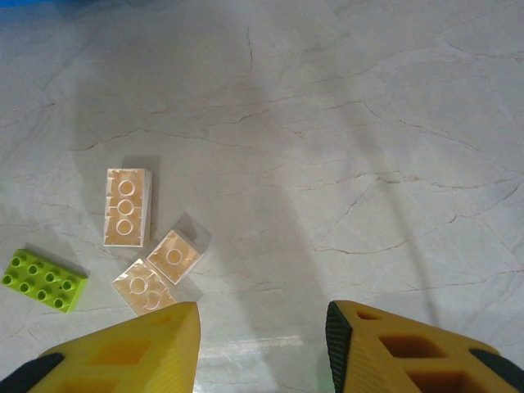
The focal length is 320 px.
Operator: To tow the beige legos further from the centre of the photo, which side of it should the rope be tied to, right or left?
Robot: Left.
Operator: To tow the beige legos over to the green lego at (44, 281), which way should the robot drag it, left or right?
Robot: Left.
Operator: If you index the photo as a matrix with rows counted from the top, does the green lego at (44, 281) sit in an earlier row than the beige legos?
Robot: No.
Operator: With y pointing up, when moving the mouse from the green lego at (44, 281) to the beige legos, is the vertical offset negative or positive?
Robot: Positive.
